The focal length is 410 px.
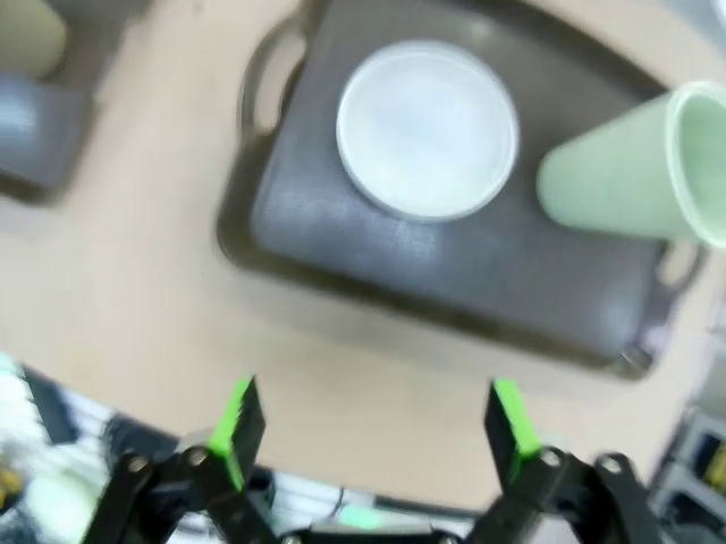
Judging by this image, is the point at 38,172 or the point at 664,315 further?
the point at 664,315

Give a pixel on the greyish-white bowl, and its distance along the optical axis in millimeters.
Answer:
[425,127], 276 millimeters

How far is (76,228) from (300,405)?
0.24 m

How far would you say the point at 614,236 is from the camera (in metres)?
0.32

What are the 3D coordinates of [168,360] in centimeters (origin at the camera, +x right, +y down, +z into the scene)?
(-16.0, 6.4, 29.9)

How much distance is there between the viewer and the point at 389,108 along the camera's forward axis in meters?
0.26

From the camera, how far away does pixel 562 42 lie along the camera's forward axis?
28.8 centimetres

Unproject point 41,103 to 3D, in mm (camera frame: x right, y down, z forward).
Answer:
(-292, -159, 259)

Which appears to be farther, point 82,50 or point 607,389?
point 607,389

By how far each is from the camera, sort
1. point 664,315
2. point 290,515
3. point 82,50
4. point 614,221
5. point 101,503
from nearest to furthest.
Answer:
point 101,503 → point 614,221 → point 82,50 → point 664,315 → point 290,515

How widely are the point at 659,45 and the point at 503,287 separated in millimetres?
328

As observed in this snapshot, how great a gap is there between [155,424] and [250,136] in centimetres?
24.6

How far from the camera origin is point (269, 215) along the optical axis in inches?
11.44

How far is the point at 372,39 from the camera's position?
0.924ft

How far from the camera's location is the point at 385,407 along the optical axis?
0.32 m

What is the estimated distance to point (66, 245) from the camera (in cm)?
28.0

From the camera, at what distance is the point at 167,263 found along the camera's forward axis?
0.955 ft

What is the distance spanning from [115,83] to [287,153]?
16.9cm
